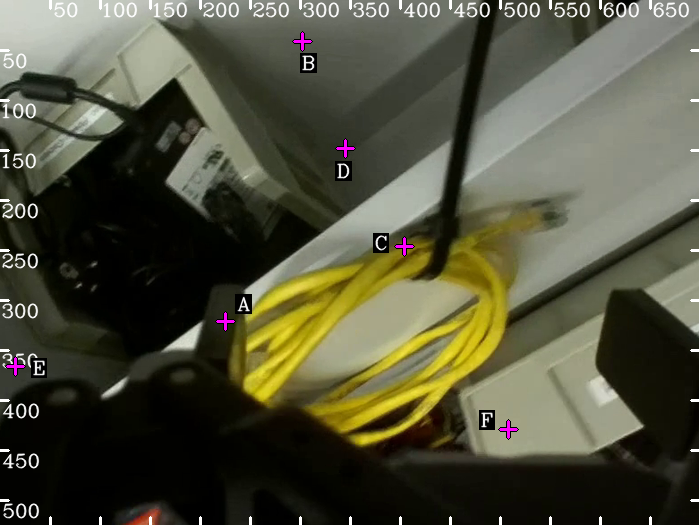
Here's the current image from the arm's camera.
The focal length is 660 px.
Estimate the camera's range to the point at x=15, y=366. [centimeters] Roughly 43.4 cm
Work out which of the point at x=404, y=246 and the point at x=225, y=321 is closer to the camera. The point at x=225, y=321
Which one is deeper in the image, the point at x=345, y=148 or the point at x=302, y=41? The point at x=345, y=148
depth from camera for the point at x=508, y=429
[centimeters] Roughly 32.2 cm
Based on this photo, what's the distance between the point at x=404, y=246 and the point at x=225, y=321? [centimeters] Roughly 11.0 cm
